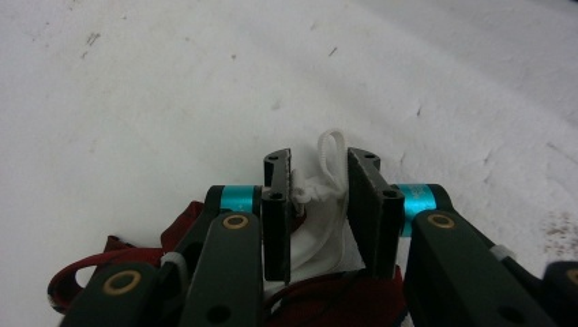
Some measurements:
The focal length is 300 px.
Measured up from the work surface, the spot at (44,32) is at 0.0 cm.
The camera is 11.4 cm above the work surface.
